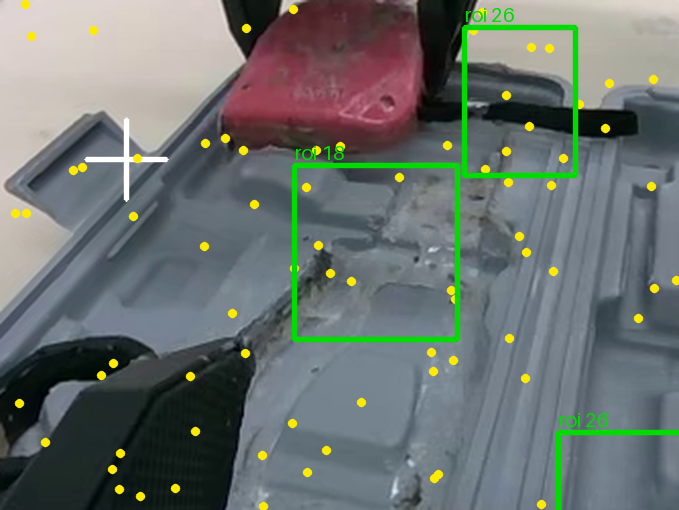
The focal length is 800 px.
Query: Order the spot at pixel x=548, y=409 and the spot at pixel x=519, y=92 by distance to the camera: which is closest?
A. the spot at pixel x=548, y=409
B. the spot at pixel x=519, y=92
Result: A
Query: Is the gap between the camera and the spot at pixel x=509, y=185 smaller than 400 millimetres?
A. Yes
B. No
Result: A
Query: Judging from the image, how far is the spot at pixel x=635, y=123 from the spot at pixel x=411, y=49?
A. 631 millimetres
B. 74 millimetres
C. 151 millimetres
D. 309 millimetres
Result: B
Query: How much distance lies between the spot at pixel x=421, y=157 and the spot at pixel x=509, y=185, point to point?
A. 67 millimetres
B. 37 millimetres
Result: B
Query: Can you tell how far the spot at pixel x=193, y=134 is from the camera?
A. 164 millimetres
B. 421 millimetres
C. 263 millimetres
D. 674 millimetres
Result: C
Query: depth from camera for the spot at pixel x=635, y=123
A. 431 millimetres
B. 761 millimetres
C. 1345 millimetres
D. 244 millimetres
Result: D
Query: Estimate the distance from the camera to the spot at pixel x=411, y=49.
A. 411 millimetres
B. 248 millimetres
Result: B
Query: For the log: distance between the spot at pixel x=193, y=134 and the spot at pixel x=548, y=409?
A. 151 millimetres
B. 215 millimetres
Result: A
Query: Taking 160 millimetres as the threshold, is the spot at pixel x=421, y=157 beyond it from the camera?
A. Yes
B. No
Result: A
